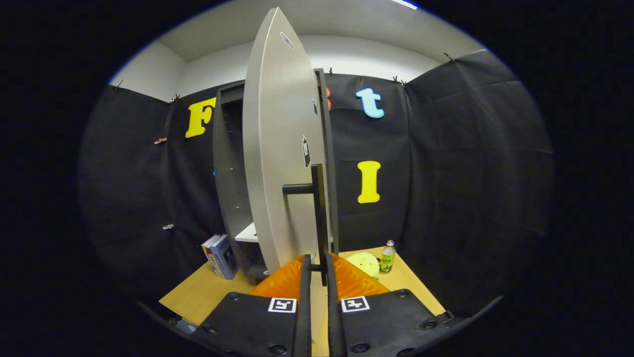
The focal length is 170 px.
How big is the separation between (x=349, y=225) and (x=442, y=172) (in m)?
0.68

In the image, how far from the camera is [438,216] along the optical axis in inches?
29.42

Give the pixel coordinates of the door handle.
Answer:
(318, 209)

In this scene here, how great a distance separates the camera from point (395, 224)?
1003mm

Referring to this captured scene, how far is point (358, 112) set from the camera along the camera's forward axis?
947 millimetres

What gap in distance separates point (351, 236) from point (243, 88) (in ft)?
3.59

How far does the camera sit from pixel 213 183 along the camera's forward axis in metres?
0.94

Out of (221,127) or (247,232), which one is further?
(247,232)

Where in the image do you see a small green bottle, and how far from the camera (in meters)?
(387, 257), 0.577 meters

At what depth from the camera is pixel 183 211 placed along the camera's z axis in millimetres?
877

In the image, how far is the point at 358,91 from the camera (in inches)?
36.78

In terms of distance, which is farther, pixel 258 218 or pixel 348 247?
pixel 348 247

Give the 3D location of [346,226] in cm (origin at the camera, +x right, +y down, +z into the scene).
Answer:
(18.4, 34.7, 99.8)

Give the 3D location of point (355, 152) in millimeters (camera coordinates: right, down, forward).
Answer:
(228, -182, 966)

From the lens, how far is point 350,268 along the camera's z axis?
10.4cm

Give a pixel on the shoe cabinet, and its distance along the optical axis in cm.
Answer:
(228, 173), 54.6 cm

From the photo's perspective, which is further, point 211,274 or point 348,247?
point 348,247

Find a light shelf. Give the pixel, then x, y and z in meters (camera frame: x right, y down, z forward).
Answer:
(248, 233), at (-0.264, 0.238, 0.562)

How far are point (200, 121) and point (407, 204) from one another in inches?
62.44

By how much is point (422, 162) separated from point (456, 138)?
0.30 meters

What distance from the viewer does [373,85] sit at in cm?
94.1
